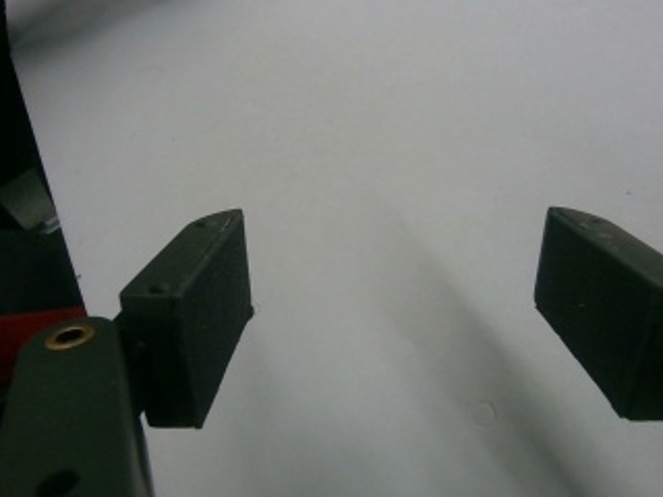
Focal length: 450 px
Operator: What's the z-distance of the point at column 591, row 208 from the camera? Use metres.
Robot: 0.146 metres.
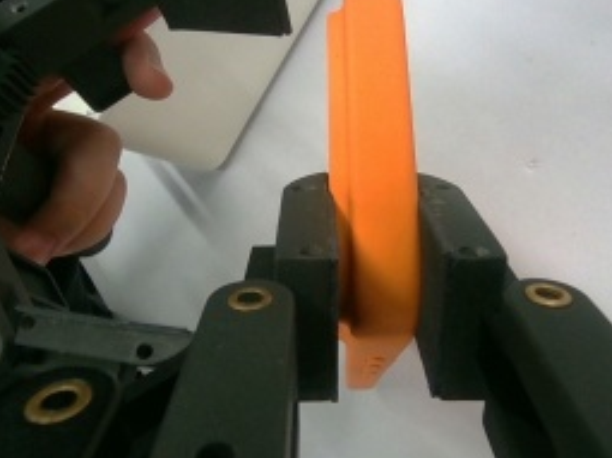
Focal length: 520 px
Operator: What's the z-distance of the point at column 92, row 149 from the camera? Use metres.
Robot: 0.191 metres.
